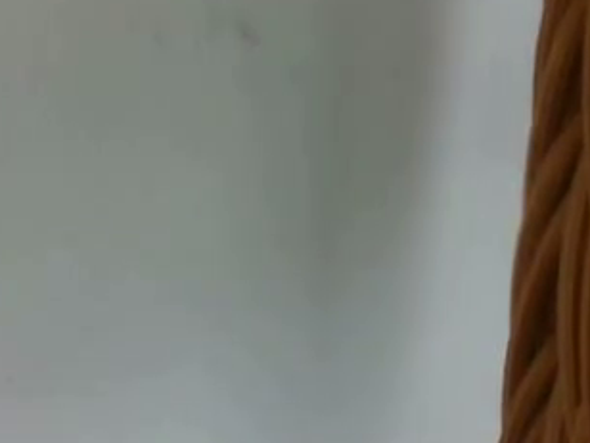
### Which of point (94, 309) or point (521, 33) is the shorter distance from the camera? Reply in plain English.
Of point (521, 33) and point (94, 309), the one nearer the lens is point (94, 309).

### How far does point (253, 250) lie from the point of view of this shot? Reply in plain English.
In this image, the depth of point (253, 250) is roughly 30.3 cm.

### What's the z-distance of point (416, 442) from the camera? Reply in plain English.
From where the picture was taken, point (416, 442) is about 34.7 cm away.

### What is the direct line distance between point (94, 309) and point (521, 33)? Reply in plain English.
A straight line from point (94, 309) to point (521, 33) would be 15.1 cm long.

